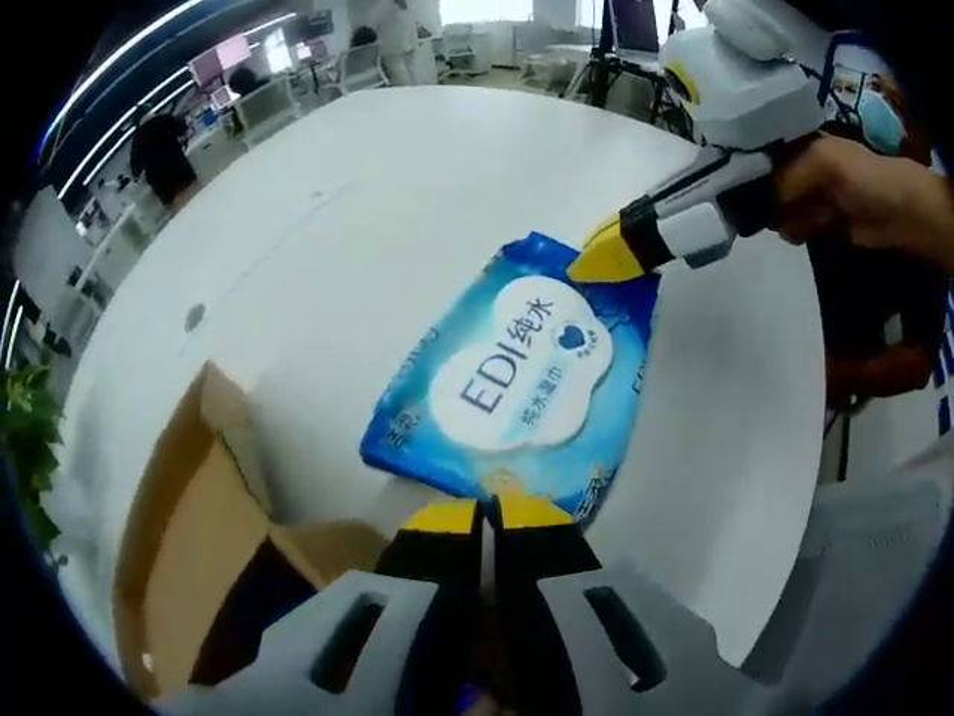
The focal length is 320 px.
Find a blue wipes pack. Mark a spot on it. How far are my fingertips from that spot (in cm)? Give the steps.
Where the fingertips would meet: at (482, 476), depth ≈ 12.4 cm
Blue wipes pack: at (515, 396), depth ≈ 14.5 cm
Forward = object depth - fingertip depth = 14.5 - 12.4 = 2.1 cm
Right of the fingertips ≈ 1.5 cm
Down from the fingertips ≈ -3.1 cm
Distance = sqrt(forward^2 + right^2 + down^2) = sqrt(2.1^2 + 1.5^2 + (-3.1)^2) = 4.0 cm
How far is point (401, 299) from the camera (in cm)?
22.3
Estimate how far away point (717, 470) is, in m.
0.15
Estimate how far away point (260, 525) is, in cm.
7.2
